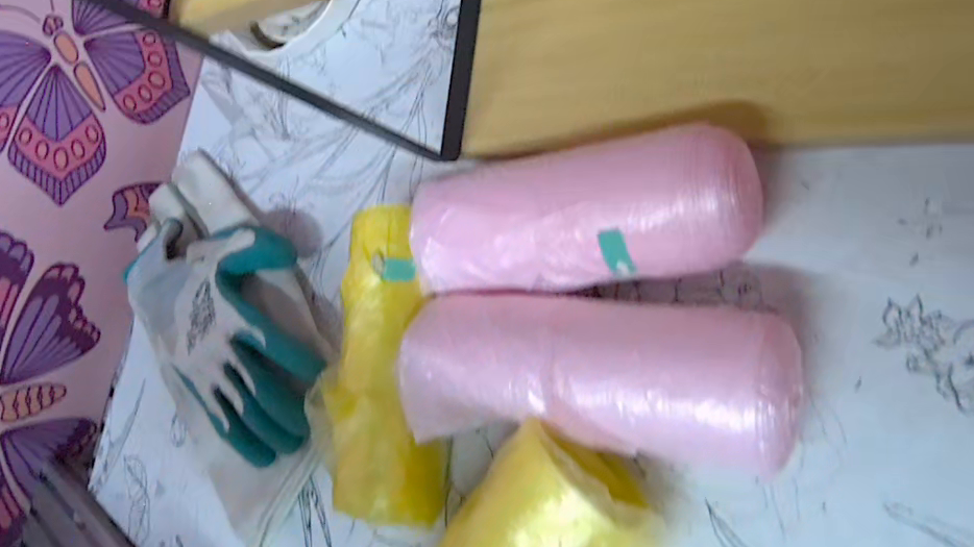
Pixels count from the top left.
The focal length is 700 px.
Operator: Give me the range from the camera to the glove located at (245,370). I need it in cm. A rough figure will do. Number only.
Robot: 40
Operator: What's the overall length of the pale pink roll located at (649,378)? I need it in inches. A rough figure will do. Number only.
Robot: 6
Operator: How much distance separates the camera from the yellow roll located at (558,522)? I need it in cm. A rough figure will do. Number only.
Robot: 25
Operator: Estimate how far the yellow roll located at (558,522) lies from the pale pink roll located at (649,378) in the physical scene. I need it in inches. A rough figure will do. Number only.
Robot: 2
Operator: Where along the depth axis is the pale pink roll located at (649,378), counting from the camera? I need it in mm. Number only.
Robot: 241
